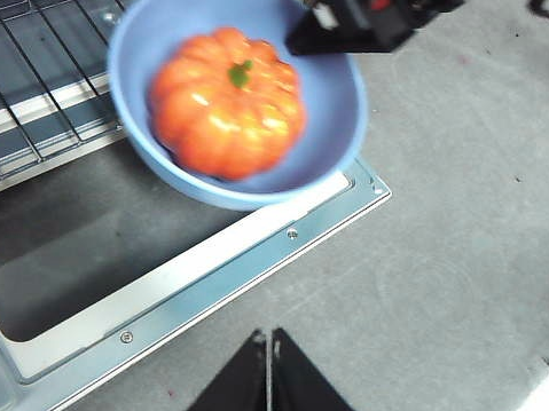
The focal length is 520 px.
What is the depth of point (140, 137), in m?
0.260
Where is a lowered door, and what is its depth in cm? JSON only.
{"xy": [180, 289], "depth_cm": 30.9}
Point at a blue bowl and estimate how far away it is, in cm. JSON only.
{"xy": [169, 26], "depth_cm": 30.8}
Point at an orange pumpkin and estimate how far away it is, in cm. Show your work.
Pixel: (226, 100)
Edges: (174, 53), (280, 159)
Size in pixels = √((280 − 174)² + (159 − 53)²) = 150 px
Actual size ≈ 8.4 cm
Distance from the camera = focal length × actual size ÷ size in pixels = 520 × 8.4 ÷ 150 = 29.1 cm
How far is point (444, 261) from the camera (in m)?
0.411
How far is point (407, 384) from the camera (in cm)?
36.1
